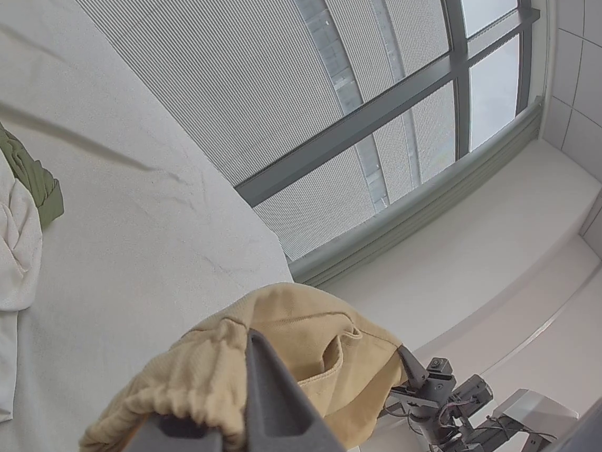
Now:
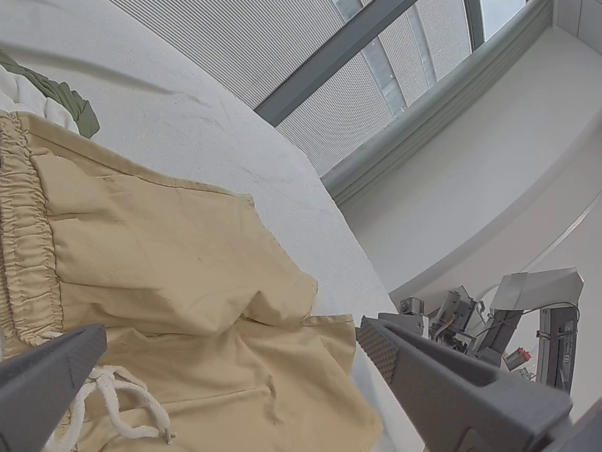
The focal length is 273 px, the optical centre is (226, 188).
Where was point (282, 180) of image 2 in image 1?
[247, 267]
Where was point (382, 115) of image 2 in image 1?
[362, 207]
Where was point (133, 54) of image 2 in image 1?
[125, 121]
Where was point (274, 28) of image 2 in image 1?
[272, 111]
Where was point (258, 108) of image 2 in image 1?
[242, 184]
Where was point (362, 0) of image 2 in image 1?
[363, 95]
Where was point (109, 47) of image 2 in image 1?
[101, 112]
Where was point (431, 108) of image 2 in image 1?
[412, 207]
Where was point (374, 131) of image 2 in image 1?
[352, 222]
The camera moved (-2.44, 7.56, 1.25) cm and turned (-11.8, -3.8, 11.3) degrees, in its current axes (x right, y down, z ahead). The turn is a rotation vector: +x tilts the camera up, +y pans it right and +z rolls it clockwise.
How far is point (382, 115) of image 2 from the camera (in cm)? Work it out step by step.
In image 1: (362, 207)
Lens distortion: too large to triangulate
Estimated depth ≈ 168.0 cm
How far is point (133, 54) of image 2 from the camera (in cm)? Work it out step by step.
In image 1: (125, 121)
Lens distortion: too large to triangulate
Estimated depth ≈ 59.6 cm
